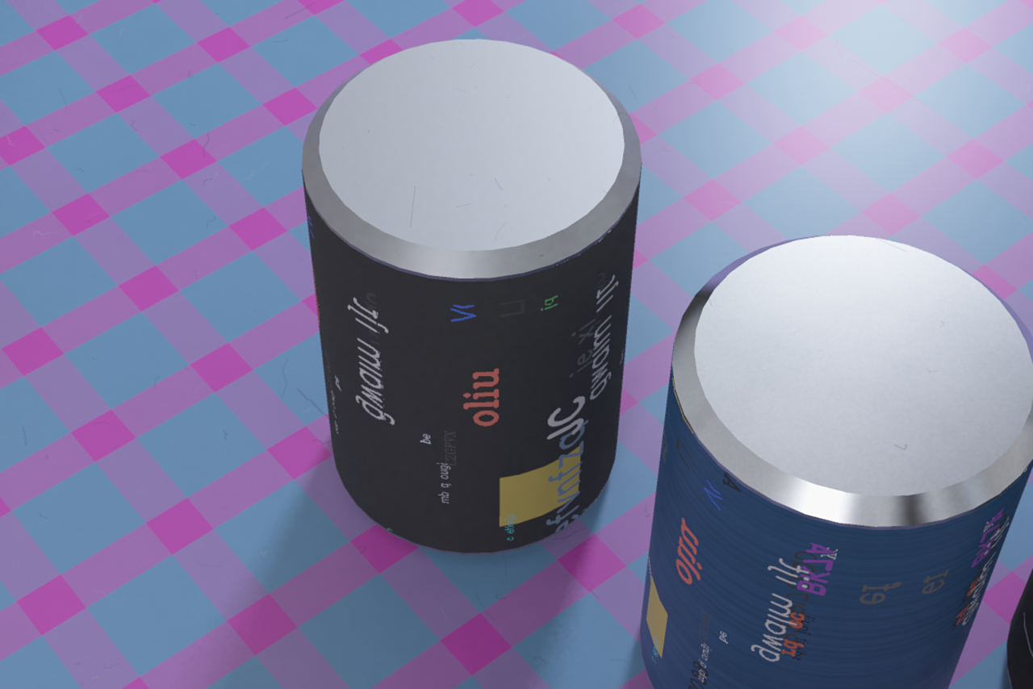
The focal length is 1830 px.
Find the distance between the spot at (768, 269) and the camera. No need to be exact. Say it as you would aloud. fifteen inches
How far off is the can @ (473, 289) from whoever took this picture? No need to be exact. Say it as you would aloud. fifteen inches
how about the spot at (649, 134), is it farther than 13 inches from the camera yes
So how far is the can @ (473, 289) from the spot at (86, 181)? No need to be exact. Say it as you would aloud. eight inches
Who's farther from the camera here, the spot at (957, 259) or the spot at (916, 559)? the spot at (957, 259)
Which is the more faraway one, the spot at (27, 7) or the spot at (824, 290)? the spot at (27, 7)
